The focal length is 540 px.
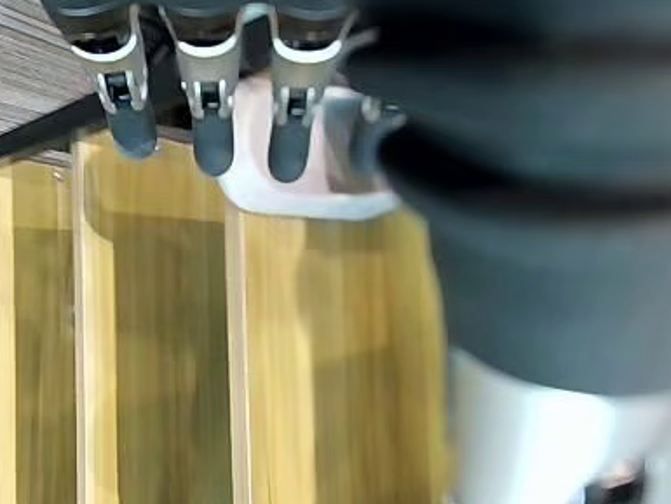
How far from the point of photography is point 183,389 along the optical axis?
538 millimetres

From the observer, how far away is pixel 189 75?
148mm

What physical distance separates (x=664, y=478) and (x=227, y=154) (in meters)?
0.441

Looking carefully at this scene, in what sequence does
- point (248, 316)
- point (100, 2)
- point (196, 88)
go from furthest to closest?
point (248, 316)
point (196, 88)
point (100, 2)

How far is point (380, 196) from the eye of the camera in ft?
1.425

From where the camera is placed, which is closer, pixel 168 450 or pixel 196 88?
pixel 196 88

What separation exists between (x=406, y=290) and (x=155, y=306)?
243mm

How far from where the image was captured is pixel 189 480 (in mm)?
538

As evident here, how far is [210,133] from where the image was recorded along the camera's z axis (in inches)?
6.72

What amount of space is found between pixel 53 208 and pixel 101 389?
10.54 inches

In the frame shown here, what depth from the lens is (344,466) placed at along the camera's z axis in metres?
0.459

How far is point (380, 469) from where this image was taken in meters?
0.512

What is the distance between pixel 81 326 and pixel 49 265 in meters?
0.205

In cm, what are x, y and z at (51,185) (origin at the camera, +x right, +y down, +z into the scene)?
(-33.7, -7.7, 61.9)

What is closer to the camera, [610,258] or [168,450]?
[610,258]

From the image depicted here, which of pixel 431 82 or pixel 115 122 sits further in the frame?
pixel 115 122

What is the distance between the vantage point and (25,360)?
1.926 ft

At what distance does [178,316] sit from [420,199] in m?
0.510

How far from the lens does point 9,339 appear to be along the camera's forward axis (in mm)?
574

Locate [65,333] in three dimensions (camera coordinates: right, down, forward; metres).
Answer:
(-0.324, 0.099, 0.626)

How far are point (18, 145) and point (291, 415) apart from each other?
0.342 m

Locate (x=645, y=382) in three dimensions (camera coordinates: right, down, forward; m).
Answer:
(0.028, 0.012, 0.052)

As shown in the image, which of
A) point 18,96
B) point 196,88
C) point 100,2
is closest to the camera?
point 100,2
